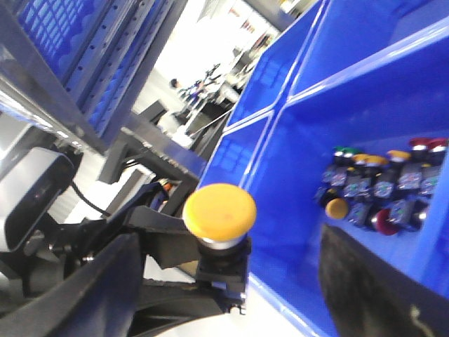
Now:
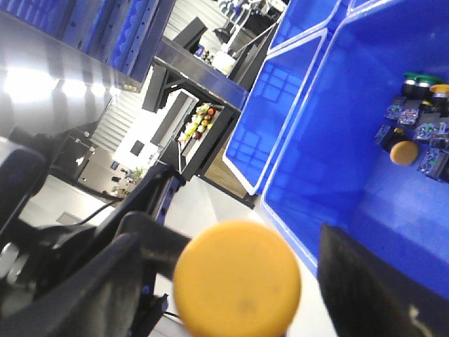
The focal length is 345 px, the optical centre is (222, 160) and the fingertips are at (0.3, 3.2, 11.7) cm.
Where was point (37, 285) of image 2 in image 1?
[71, 247]
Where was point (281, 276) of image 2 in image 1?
[246, 204]
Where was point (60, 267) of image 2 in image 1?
[86, 239]
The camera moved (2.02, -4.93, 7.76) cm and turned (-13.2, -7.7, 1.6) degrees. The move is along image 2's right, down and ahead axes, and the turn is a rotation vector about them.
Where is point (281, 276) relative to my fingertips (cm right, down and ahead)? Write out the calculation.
In image 1: (246, 204)
Lens distortion: small
Corrected for the turn = (246, 204) rotated by (13.2, 7.7, -1.6) degrees = (294, 123)
Parallax in y = 123 - 276 = -153 px
Pixels from centre = 123 - 160 = -37 px
Depth = (focal length × move down - pixels from centre × move ahead) / parallax = (345 × (-4.93) - (-37) × 7.76) / (-153) = (-1700.85 - (-287.12)) / (-153) = -1413.73 / (-153) = 9.2 cm
Right of the camera = (x - centre x) × depth / focal length = (281 - 222) × 9.2 / 345 = 1.6 cm
Down from the camera = (y - centre y) × depth / focal length = (276 - 160) × 9.2 / 345 = 3.1 cm
Offset = (right, down, depth) - fingertips = (1.6, 3.1, 9.2) - (0.3, 3.2, 11.7) = (1.3, -0.1, -2.5) cm
Is that point where the fingertips would close? yes
